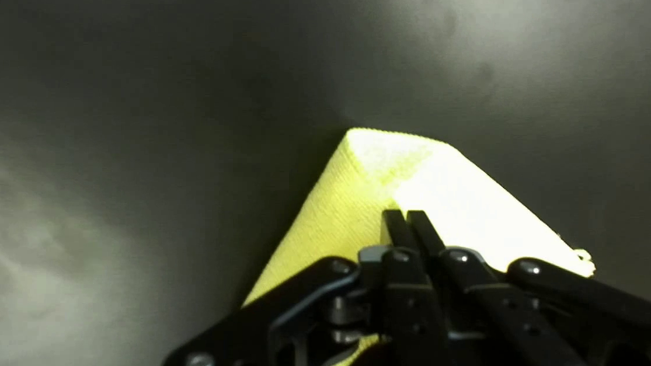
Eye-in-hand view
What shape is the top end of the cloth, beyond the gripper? A blunt, angular point
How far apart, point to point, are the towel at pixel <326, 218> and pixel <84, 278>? Around 12.1 cm
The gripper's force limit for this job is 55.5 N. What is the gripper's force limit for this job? The gripper's force limit is 55.5 N.
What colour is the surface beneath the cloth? Dark grey
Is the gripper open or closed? Closed, or nearly so
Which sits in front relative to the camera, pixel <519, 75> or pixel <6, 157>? Pixel <6, 157>
